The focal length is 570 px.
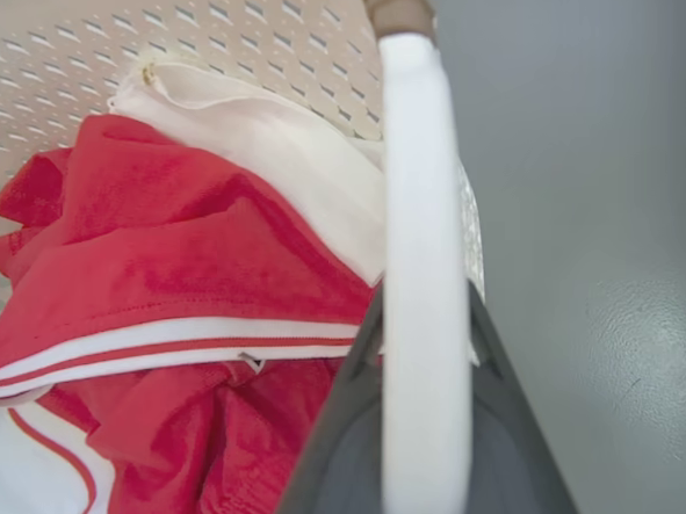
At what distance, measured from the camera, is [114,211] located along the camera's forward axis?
19.9cm

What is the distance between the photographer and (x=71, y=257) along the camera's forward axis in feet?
0.624

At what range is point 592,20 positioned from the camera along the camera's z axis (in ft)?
1.299

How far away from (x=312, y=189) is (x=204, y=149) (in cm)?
4.2

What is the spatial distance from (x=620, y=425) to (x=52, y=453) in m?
0.320

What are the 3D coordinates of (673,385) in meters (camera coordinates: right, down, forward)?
(0.212, 0.083, 0.345)

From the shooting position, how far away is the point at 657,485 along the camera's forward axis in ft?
1.119

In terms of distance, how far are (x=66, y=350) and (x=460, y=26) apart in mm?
375

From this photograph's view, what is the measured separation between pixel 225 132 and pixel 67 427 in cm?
11.1

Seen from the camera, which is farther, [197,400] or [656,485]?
[656,485]

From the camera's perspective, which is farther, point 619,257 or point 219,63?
point 619,257

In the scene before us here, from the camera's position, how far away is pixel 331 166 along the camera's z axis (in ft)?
0.605

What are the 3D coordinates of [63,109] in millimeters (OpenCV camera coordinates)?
(-115, -61, 244)

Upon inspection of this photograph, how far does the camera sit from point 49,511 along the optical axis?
19.4cm

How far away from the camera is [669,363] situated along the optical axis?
13.67 inches

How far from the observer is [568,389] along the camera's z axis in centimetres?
36.9

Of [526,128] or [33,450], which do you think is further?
[526,128]

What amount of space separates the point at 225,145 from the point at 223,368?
74 millimetres

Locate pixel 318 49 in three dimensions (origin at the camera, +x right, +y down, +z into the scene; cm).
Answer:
(-0.8, -6.7, 18.4)

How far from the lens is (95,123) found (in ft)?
0.680

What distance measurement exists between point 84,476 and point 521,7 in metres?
0.410
